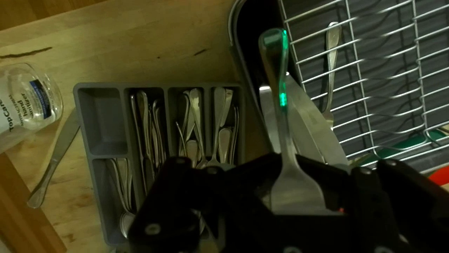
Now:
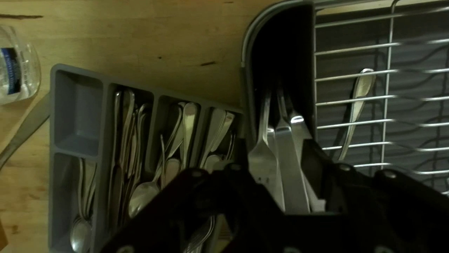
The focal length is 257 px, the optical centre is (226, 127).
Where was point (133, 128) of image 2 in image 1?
[151, 122]
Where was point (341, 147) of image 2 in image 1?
[327, 93]
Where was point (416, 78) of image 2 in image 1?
[374, 19]
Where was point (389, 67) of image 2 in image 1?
[350, 16]
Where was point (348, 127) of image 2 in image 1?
[328, 75]
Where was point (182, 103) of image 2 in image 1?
[187, 91]
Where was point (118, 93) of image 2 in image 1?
[132, 96]
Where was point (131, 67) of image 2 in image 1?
[136, 72]
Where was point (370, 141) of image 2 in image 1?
[350, 82]
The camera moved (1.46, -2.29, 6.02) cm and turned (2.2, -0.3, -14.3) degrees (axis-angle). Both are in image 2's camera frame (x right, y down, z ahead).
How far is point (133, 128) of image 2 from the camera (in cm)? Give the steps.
Match in image 1: (151, 122)
Lens distortion: small
Corrected for the turn = (151, 122) rotated by (-2.2, 0.3, 14.3) degrees = (155, 114)
Shift in x = 155 - 133 = 22 px
Pixels from centre = 155 - 226 = -71 px
Depth = (focal length × move right - pixels from centre × move ahead) / shift = (257 × 1.46 - (-71) × 6.02) / 22 = (375.22 - (-427.42)) / 22 = 802.64 / 22 = 36.5 cm
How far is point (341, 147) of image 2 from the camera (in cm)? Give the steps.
Match in image 1: (327, 93)
Lens distortion: small
Corrected for the turn = (327, 93) rotated by (-2.2, 0.3, 14.3) degrees = (332, 129)
Shift in y = 129 - 147 = -18 px
Pixels from centre = 129 - 127 = 2 px
Depth = (focal length × move down - pixels from centre × move ahead) / shift = (257 × (-2.29) - 2 × 6.02) / (-18) = (-588.53 - 12.04) / (-18) = -600.57 / (-18) = 33.4 cm
